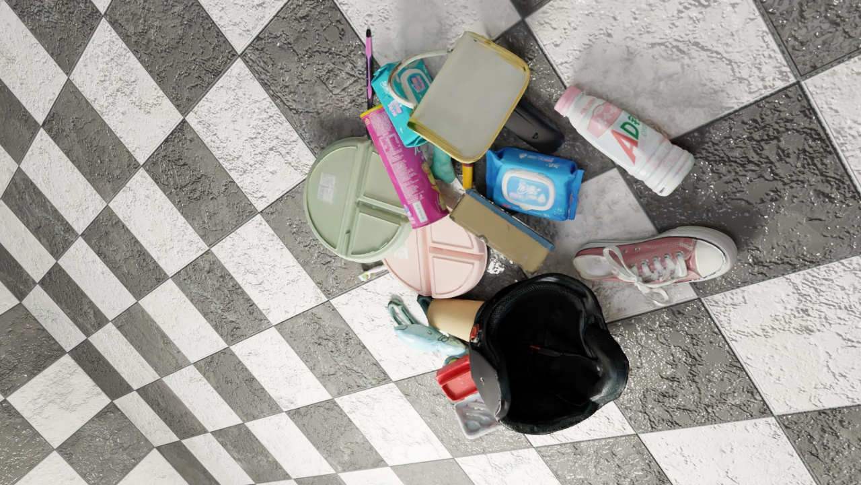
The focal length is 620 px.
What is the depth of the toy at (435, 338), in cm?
121.8
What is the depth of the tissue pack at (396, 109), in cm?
95.0
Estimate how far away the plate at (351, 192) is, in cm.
111.5
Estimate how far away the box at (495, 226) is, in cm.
100.5
